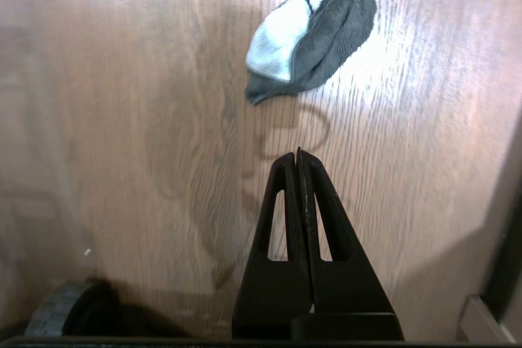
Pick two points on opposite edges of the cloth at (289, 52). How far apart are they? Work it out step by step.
True size ≈ 11.9 cm
Edge pixels: (247, 52), (354, 52)
Size in the image = 354 − 247 = 107 px
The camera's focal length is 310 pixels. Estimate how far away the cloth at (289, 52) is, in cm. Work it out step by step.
Distance from the camera = focal length × true size ÷ size in the image = 310 × 11.9 ÷ 107 = 34.5 cm
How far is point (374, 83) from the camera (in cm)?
38.5
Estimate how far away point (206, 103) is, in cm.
40.7
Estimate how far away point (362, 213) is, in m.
0.448
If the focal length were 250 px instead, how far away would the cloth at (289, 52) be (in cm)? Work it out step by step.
Distance from the camera = focal length × true size ÷ size in the image = 250 × 11.9 ÷ 107 = 27.8 cm
